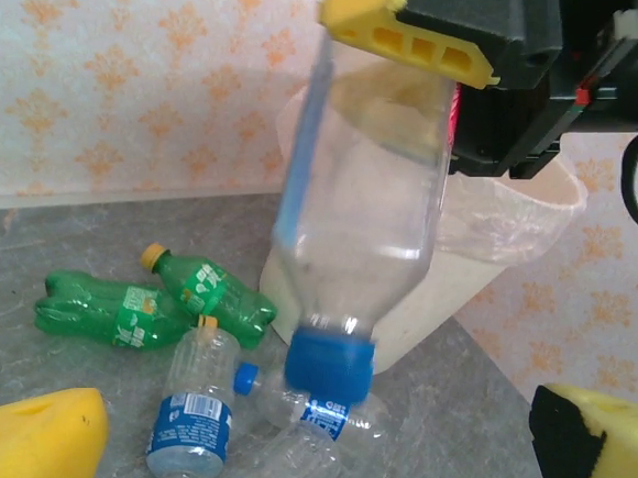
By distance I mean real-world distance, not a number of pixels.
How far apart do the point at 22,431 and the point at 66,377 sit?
365 mm

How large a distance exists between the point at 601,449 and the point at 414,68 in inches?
5.07

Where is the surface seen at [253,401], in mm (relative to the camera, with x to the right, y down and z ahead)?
(-68, 169, 442)

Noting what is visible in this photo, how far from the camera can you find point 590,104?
15.0cm

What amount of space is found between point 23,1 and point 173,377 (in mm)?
375

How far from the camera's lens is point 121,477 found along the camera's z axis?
0.34 metres

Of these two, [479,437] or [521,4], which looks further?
[479,437]

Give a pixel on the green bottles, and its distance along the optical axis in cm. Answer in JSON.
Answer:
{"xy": [129, 310], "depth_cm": 38.9}

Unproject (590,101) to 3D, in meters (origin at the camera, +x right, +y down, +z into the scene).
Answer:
(0.092, -0.047, 0.149)

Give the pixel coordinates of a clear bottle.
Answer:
(365,225)

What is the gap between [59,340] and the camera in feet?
1.31

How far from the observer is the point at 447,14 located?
0.12 metres

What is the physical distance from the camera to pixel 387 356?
50.3 cm

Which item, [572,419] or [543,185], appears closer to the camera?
[572,419]

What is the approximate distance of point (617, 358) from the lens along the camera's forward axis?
1.977ft

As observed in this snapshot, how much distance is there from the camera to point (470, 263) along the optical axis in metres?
0.38

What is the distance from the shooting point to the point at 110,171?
0.58 meters

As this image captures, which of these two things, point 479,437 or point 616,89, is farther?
point 479,437

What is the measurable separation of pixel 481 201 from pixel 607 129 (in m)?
0.17
